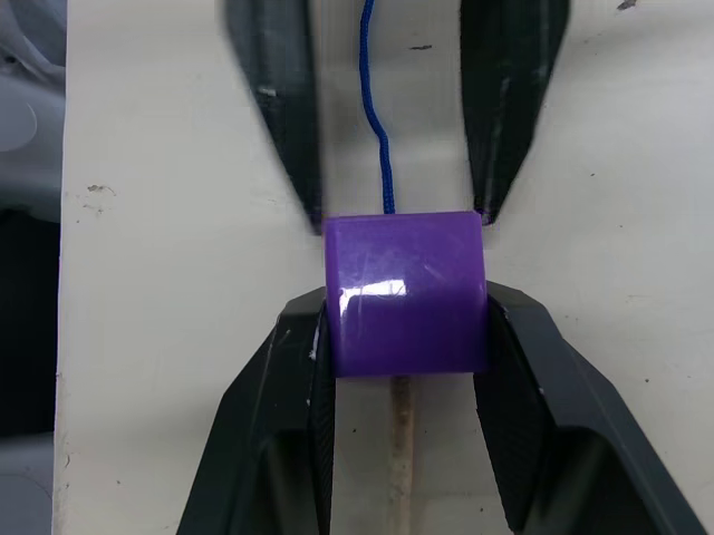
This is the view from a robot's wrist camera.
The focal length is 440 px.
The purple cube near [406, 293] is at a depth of 79 millimeters.
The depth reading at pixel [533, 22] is 77 millimeters.
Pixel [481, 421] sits 85 millimeters from the camera.
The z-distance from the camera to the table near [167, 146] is 118 millimeters.
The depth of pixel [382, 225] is 82 millimeters.
